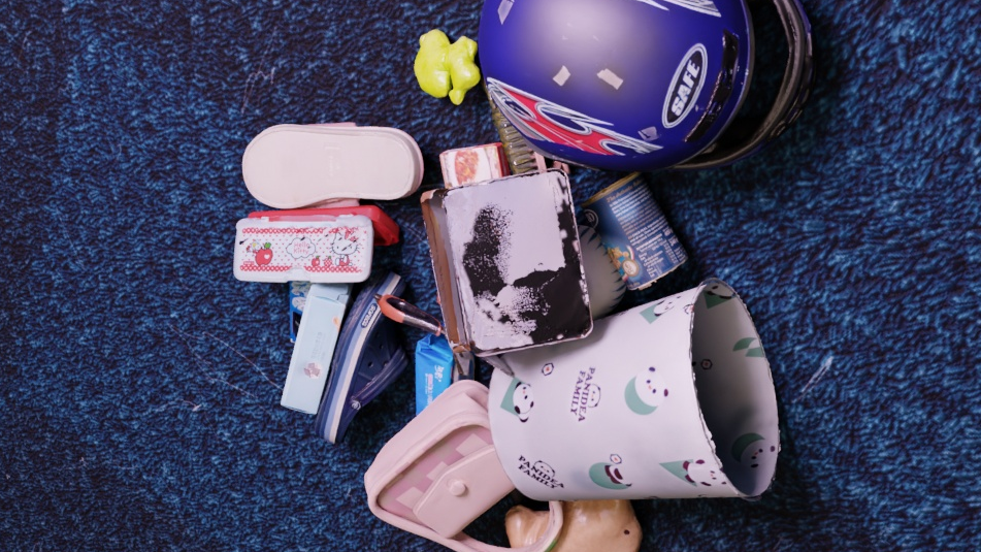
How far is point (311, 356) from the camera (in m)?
1.19
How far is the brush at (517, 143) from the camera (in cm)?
104.8
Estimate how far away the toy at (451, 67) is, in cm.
106.6
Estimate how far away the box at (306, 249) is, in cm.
118.2
